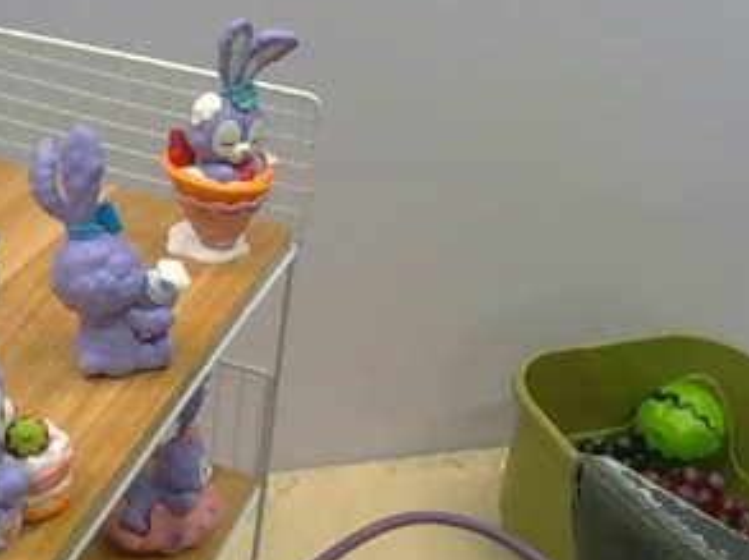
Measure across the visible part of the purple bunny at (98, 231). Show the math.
True span ≈ 8.5 cm
Opposite edges: (67, 139), (146, 369)
Span in the image = √((146 - 67)² + (369 - 139)²) = 243 px
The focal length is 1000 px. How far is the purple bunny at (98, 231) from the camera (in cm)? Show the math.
Depth = focal length · true span / span in the image = 1000 · 8.5 / 243 = 35.0 cm
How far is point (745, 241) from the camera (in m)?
1.011
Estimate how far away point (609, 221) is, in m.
0.941
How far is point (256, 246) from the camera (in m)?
0.456
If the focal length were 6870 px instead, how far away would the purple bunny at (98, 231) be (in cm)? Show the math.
Depth = focal length · true span / span in the image = 6870 · 8.5 / 243 = 240.3 cm
